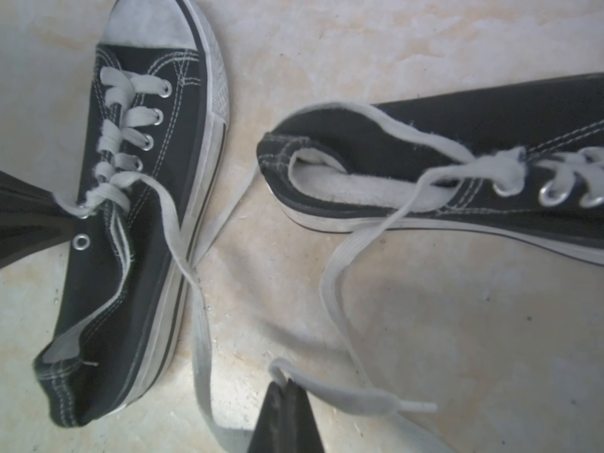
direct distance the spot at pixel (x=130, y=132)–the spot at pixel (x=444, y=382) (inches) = 8.5
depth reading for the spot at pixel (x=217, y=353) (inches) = 5.9
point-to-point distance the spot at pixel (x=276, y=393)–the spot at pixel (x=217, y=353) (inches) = 3.3
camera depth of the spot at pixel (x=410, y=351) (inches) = 5.4
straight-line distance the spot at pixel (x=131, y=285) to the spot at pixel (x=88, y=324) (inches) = 1.0
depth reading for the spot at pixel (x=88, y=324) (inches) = 4.9
